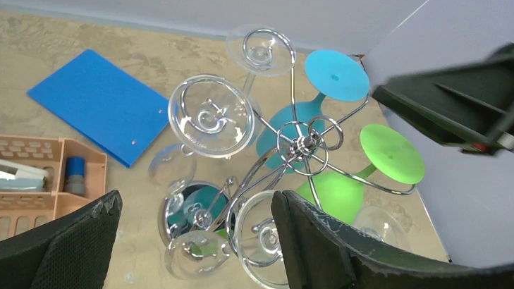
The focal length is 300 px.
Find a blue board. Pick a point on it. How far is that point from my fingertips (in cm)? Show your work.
Where the fingertips would meet: pixel (204, 196), depth: about 14.8 cm
Blue board: pixel (106, 104), depth: about 57.2 cm
Ahead = object depth - fingertip depth = 57.2 - 14.8 = 42.4 cm
Right of the fingertips: about -20.7 cm
Down from the fingertips: about -10.1 cm
Straight-line distance = sqrt(ahead^2 + right^2 + down^2) = sqrt(42.4^2 + (-20.7)^2 + (-10.1)^2) = 48.3 cm
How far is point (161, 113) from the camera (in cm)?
59.9
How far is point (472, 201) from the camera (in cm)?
75.1
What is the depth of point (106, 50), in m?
0.64
